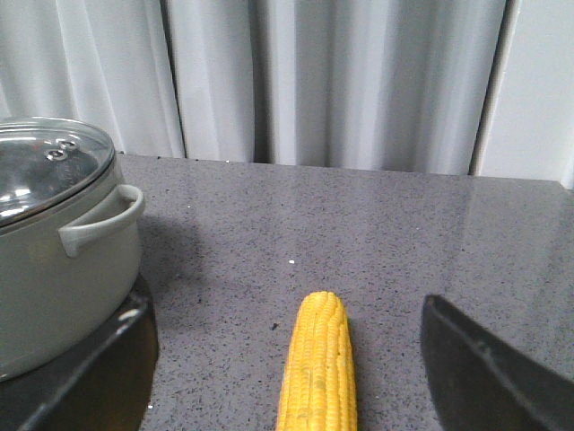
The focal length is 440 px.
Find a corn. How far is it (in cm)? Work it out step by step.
Location: (316, 368)
Opposite edges: (285, 360), (353, 360)
Apparent size = 353 - 285 = 68 px
True size: about 4.9 cm
Distance = focal length * true size / apparent size = 440 * 4.9 / 68 = 31.7 cm
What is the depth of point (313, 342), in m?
0.317
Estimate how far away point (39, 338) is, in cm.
32.3
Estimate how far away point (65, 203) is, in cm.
31.2
